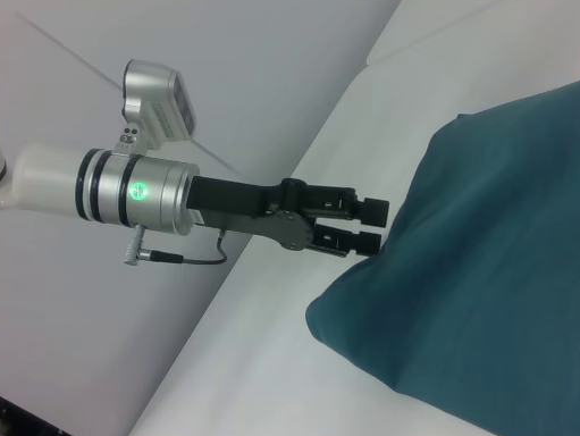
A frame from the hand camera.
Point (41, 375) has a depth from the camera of 822 mm.
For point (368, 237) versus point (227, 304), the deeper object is point (227, 304).
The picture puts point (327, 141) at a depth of 857 mm.
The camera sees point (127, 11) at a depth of 883 mm.
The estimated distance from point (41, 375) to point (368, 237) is 488 mm.
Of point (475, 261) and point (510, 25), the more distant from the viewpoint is point (510, 25).
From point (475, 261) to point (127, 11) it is 633 mm.
